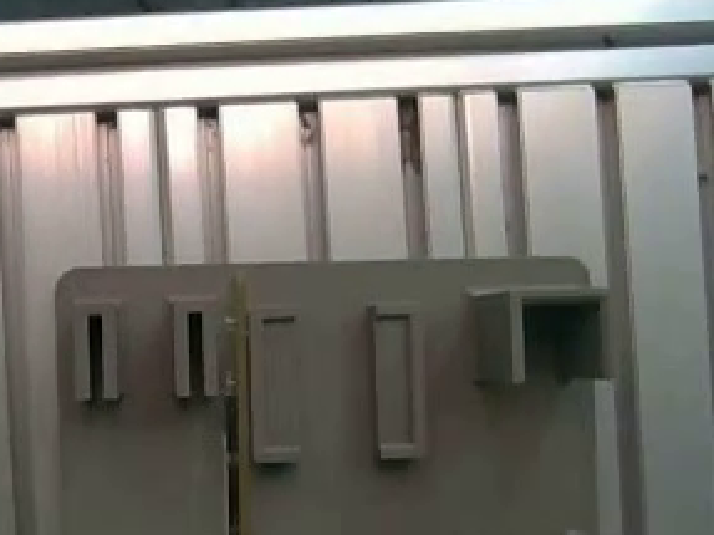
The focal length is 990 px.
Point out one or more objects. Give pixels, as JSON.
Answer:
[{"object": "ram", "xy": [240, 464]}]

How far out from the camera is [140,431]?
0.36m

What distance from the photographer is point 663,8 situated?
0.43 m

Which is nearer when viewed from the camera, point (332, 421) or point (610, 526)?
point (332, 421)

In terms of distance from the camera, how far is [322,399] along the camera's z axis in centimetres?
37.8

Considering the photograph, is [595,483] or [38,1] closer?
[595,483]

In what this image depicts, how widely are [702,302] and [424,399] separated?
4.90 inches

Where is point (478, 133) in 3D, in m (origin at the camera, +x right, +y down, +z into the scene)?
(0.046, -0.053, 0.408)

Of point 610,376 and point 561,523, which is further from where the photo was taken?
point 561,523

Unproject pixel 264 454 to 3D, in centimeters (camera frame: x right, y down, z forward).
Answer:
(-3.4, 6.9, 36.0)

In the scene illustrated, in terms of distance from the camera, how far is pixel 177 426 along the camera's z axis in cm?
36.7

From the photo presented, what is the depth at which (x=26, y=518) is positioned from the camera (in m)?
0.36

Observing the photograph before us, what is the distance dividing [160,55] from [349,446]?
170 millimetres

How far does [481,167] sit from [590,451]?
118mm

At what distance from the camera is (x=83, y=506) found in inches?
14.09

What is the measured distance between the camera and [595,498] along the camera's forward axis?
1.307 ft

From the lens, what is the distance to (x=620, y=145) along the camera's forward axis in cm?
42.0

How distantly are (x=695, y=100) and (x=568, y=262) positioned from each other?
0.09 meters
